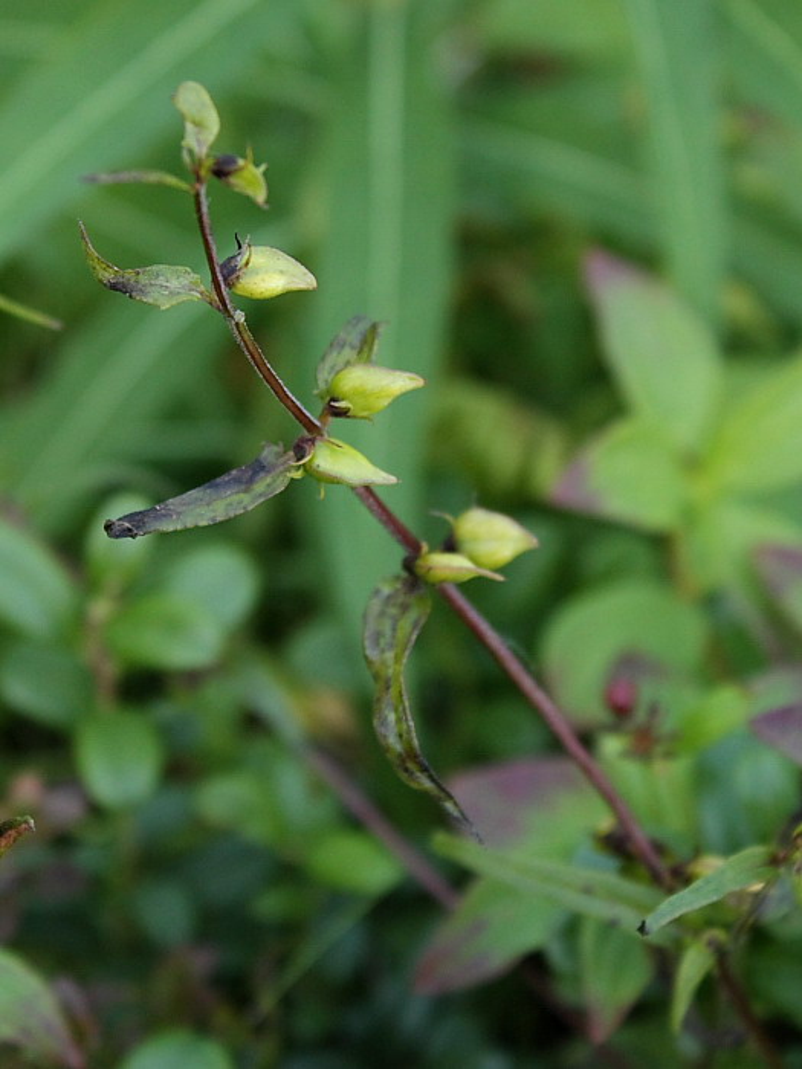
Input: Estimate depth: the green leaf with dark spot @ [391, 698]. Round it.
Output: 18 centimetres
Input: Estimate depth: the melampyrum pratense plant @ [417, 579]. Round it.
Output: 19 centimetres
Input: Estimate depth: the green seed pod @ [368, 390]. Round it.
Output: 18 centimetres
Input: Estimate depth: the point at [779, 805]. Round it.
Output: 24 centimetres
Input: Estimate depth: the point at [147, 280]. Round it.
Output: 17 centimetres
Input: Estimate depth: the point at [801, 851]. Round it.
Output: 19 centimetres
